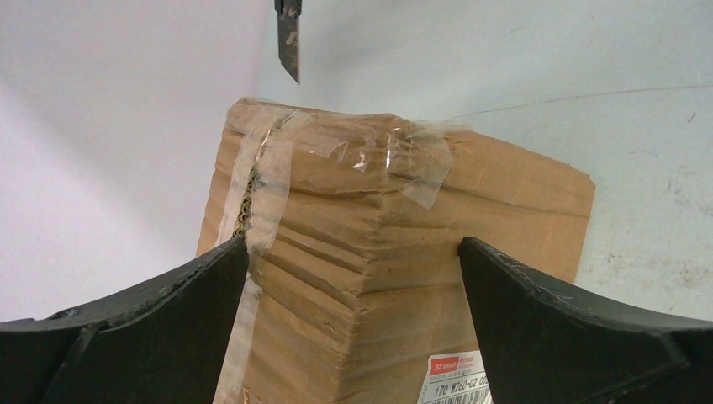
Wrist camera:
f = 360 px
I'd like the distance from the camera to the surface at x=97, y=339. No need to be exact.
Somewhere near 6 cm.
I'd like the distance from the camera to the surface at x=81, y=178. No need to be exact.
Somewhere near 51 cm.
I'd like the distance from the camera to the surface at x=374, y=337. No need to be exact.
Somewhere near 13 cm.
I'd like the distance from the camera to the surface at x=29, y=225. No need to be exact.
Somewhere near 47 cm.
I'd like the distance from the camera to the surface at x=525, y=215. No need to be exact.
Somewhere near 18 cm.
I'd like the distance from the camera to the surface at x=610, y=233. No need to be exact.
Somewhere near 24 cm.
